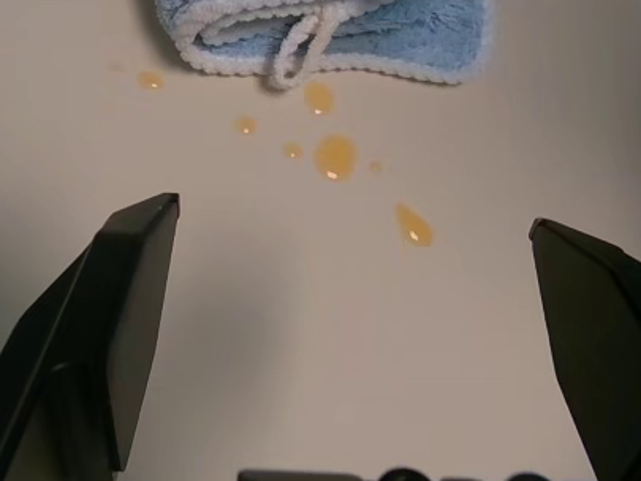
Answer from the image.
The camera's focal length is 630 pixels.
What's the depth to the spot at (295, 71)? (in cm) 24.1
The spot at (154, 29) — depth? (in cm) 23.2
What's the range from the camera to the spot at (459, 40)? (in cm) 27.0
Say whether the spot at (391, 41) is located less than 10 centimetres from the camera that shot this. no
What's the camera's distance to the spot at (86, 364)? (in cm) 7.7
What's the straight distance from the spot at (391, 41) over to the spot at (86, 364)? (in cm) 21.4
